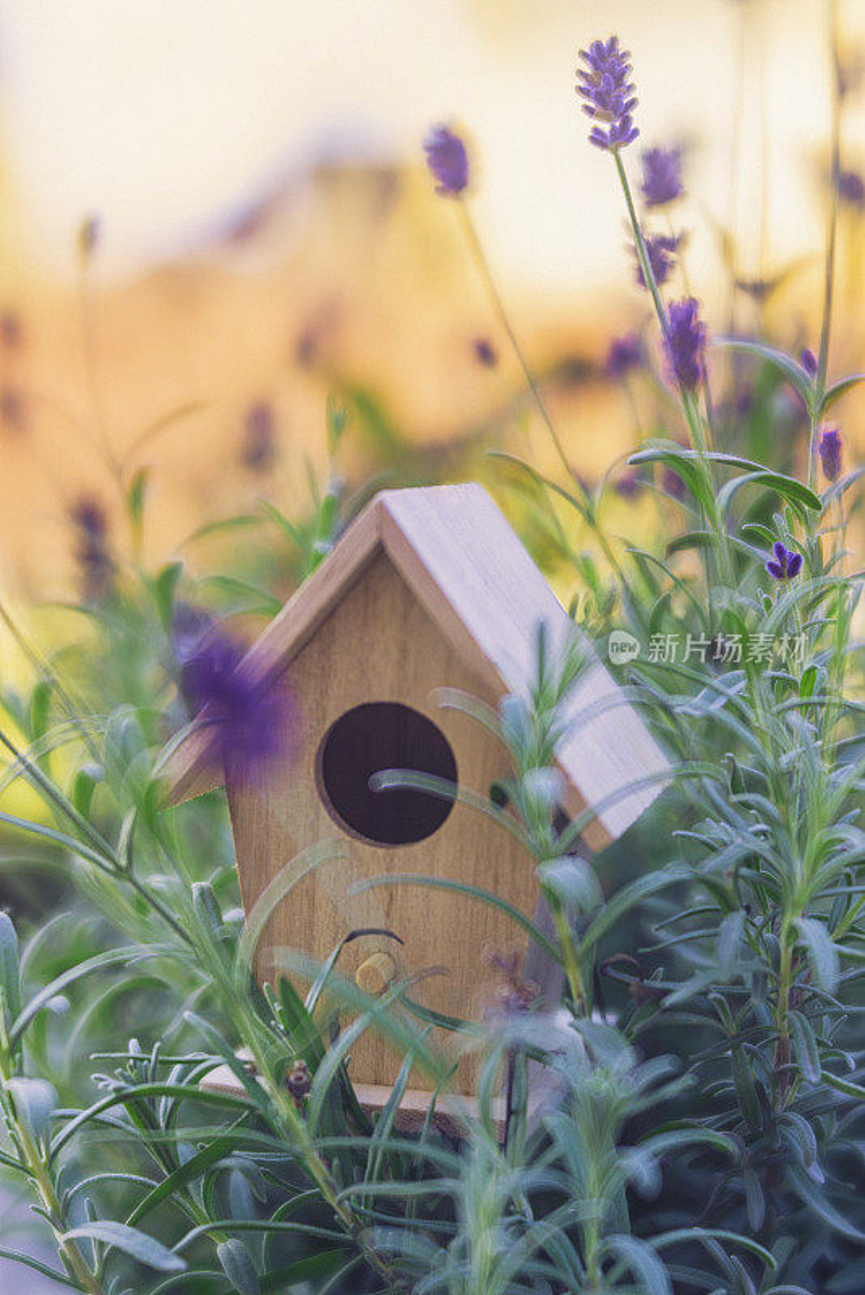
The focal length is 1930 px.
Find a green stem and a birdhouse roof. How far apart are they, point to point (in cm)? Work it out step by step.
Green stem: pixel (536, 390), depth ≈ 59.2 cm
Birdhouse roof: pixel (481, 635), depth ≈ 46.5 cm
Gap across the image ≈ 7.9 cm
Depth gap = 59.2 - 46.5 = 12.7 cm
Total distance = sqrt(gap across the image^2 + depth gap^2) = sqrt(7.9^2 + 12.7^2) = 15.0 cm
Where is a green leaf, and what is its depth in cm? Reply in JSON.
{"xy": [76, 976], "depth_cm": 46.0}
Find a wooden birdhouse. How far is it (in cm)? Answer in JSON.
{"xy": [392, 717], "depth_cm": 52.7}
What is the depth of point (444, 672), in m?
0.485
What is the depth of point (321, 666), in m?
0.497
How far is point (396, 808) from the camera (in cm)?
53.6
